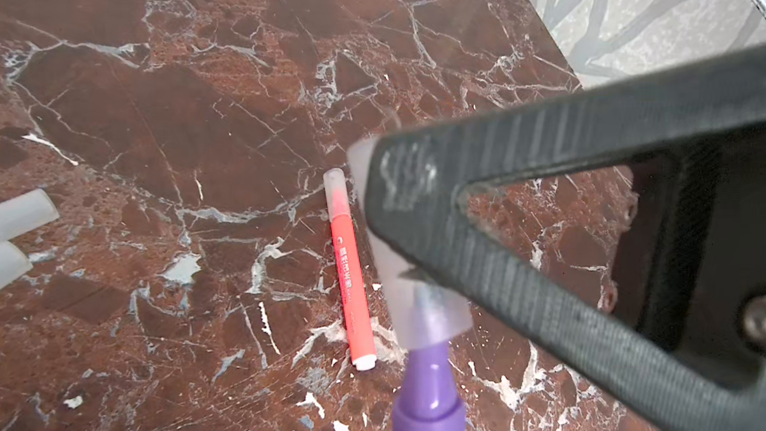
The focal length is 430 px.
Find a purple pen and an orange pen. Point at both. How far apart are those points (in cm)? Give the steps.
Purple pen: at (431, 316), depth ≈ 7.7 cm
Orange pen: at (359, 332), depth ≈ 27.1 cm
Gap across the image ≈ 5.2 cm
Depth gap = 27.1 − 7.7 = 19.4 cm
Distance = √(gap across the image² + depth gap²) = √(5.2² + 19.4²) = 20.1 cm
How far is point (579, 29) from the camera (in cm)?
66.9
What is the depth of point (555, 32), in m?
0.698
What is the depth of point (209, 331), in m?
0.238
